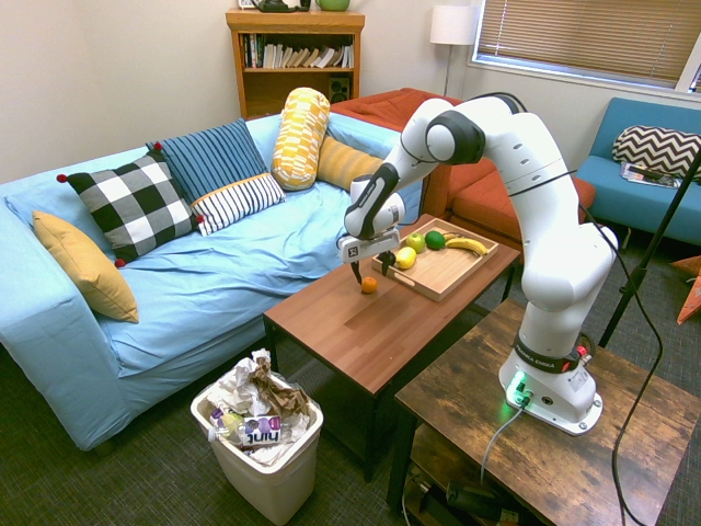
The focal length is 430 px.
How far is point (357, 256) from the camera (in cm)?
131.9
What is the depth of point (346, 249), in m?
1.290
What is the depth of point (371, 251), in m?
1.330
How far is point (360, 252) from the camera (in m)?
1.316
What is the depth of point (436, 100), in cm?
90.6
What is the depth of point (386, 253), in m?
1.365
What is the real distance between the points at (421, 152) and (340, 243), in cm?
42.7
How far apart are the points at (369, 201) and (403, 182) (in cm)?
10.3
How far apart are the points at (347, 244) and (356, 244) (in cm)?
2.9
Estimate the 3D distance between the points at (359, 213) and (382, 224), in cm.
7.7
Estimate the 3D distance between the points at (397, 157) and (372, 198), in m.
0.119
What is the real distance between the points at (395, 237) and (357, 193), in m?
0.211
